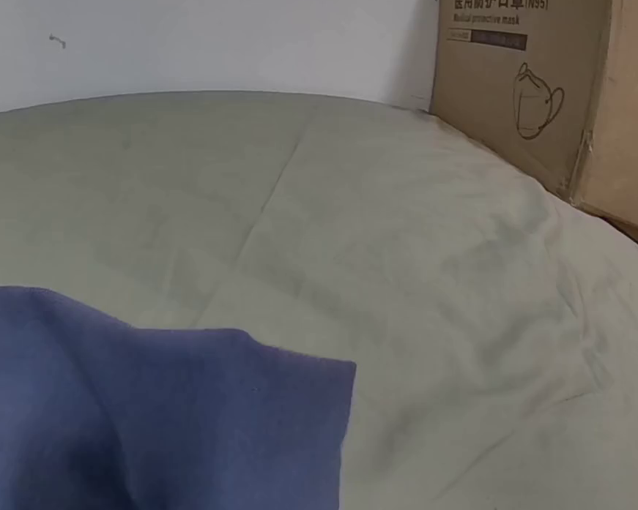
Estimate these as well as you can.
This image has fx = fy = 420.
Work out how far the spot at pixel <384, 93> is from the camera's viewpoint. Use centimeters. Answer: 105.1 centimeters.
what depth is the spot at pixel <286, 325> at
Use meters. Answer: 0.196 meters.
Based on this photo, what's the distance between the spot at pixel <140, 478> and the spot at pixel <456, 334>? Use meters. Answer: 0.171 meters.
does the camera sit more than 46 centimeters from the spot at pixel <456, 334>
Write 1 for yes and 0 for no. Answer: 0
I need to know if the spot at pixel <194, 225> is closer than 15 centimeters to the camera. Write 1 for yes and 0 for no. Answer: 0
